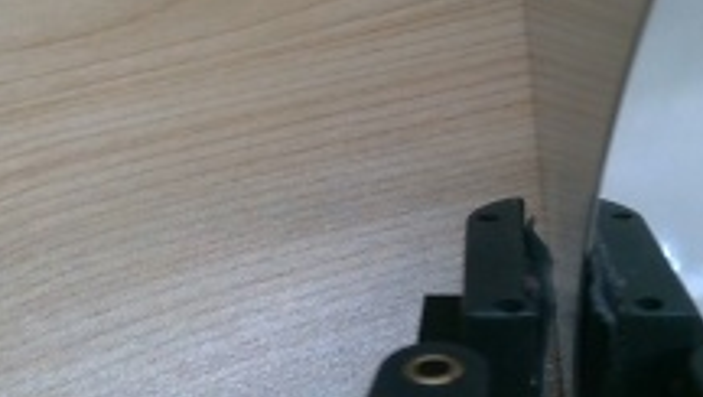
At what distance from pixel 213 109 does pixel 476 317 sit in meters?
0.079

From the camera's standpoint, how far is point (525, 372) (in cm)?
7.3

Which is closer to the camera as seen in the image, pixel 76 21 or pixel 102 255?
pixel 102 255

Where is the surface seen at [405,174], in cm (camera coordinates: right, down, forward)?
(1.0, -0.4, 12.6)

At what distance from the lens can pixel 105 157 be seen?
0.132 m

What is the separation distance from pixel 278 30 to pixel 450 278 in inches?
2.54

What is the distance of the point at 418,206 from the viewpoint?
0.401 ft

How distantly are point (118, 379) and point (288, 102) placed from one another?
5.7 cm

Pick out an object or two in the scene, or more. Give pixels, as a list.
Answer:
- upright end plate (593,8)

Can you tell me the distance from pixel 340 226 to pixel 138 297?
0.033m

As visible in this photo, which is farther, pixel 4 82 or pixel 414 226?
pixel 4 82

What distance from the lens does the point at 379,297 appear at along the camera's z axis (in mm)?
113

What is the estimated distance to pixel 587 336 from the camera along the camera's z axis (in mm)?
76

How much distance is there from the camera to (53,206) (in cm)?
12.7

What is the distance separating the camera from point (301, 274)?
11.6cm

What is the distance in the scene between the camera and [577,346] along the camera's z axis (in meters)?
0.079

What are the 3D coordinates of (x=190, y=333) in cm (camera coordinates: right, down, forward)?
(-2.4, 2.1, 11.3)
